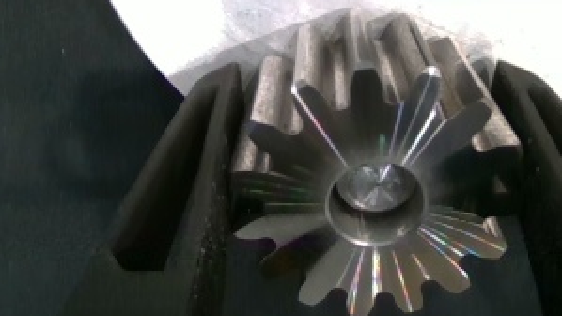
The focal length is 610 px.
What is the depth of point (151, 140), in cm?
14.1
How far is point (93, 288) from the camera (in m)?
0.07
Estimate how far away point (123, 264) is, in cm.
7.9
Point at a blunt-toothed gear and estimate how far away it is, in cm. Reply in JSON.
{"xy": [378, 142], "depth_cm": 9.6}
